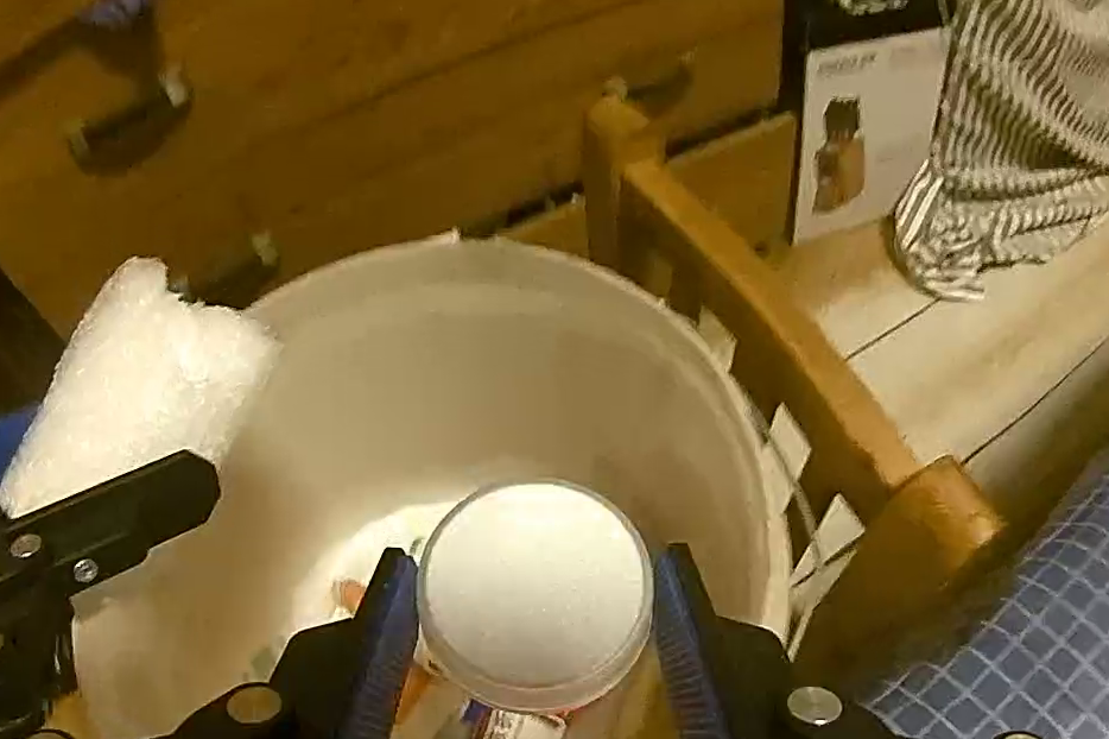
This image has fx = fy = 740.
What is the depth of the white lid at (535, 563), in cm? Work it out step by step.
Real span ~ 3.8 cm
Edges: (535, 482), (535, 711)
Span in the image = 711 - 482 = 229 px
Depth = focal length * real span / span in the image = 740 * 3.8 / 229 = 12.3 cm
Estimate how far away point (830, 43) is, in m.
0.648
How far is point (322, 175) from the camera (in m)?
0.555
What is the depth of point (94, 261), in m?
0.506
